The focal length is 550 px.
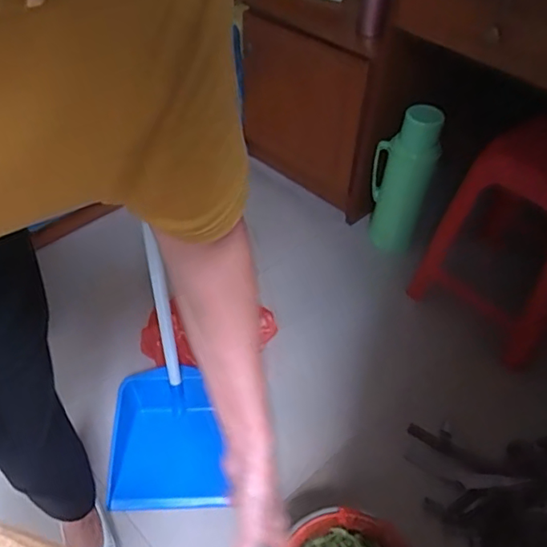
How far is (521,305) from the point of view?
4.543ft

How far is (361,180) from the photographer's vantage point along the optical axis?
1.598 metres

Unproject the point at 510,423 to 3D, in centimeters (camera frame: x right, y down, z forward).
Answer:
(57.6, 36.9, 136.1)

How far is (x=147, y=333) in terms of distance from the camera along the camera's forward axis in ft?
4.133

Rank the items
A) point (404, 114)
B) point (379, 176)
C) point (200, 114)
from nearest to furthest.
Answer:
point (200, 114), point (404, 114), point (379, 176)

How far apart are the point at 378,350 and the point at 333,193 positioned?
48.8 cm

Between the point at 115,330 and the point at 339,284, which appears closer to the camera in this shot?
the point at 115,330

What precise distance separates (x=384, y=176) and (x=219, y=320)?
3.888 feet

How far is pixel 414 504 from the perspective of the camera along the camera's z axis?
46.17 inches

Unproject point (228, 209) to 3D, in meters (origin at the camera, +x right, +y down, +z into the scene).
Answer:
(-0.026, -0.036, 0.322)

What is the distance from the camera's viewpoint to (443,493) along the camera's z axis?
1140 millimetres

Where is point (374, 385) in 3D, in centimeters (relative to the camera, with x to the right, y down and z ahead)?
(26.7, 30.3, 147.4)

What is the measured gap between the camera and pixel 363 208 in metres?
1.638

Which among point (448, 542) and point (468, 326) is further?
point (468, 326)

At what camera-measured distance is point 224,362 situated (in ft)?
1.448

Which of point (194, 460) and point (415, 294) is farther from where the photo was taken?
point (415, 294)

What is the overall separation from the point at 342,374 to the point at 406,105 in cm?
71.8

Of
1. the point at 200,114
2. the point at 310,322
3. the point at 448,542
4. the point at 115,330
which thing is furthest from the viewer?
the point at 310,322

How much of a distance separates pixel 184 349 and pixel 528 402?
84.3 centimetres

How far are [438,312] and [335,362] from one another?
1.037ft

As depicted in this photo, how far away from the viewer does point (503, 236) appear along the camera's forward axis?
140.0 centimetres

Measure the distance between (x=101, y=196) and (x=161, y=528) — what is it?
3.105 feet

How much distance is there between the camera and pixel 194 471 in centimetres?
116.8
